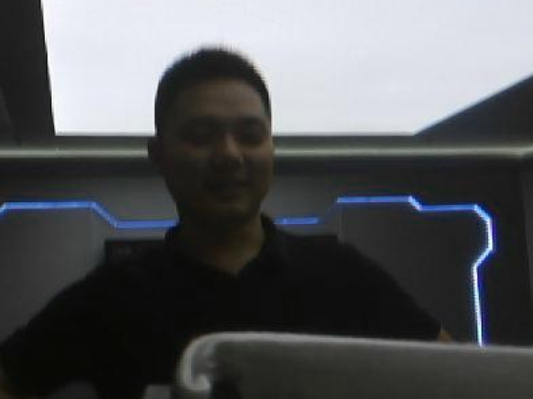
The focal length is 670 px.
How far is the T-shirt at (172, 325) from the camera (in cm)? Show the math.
Physical span: about 50.8 cm
Opposite edges: (8, 379), (371, 261)
Apparent span = sqrt((371 - 8)^2 + (379 - 261)^2) = 382 px
Depth = focal length * physical span / apparent span = 670 * 50.8 / 382 = 89.1 cm
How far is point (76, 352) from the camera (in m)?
0.855
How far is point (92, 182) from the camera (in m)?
4.234
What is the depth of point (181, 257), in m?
0.867
